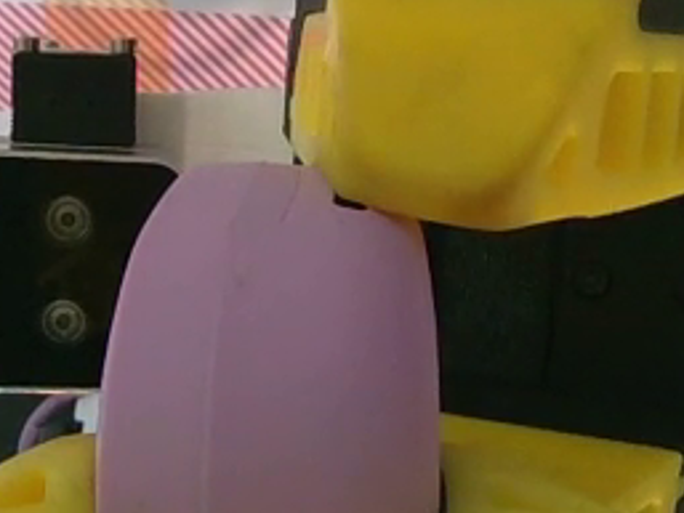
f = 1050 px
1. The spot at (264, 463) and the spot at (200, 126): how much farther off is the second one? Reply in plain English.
The spot at (200, 126) sits deeper in the scene than the spot at (264, 463), by 11.0 centimetres.
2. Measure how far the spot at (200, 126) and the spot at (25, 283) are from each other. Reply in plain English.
From the spot at (200, 126) to the spot at (25, 283) it is 4.2 centimetres.
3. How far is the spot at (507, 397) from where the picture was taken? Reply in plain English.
Relative to the camera, the spot at (507, 397) sits at a depth of 17.0 centimetres.
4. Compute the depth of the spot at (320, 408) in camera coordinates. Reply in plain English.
The spot at (320, 408) sits 8.1 centimetres from the camera.
